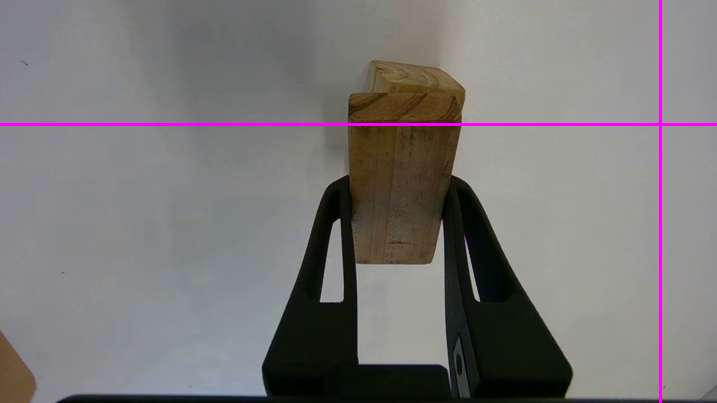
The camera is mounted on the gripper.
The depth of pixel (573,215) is 21.3 cm.
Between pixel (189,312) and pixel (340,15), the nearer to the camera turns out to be pixel (340,15).
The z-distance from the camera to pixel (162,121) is 16.0 cm.
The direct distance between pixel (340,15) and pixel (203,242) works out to 13.1 cm.
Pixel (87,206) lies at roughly 17.3 cm from the camera.
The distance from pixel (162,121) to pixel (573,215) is 22.5 cm.
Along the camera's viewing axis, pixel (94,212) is 17.5 cm out.
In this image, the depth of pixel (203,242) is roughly 19.2 cm.
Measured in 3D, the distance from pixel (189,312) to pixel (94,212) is 7.7 cm.
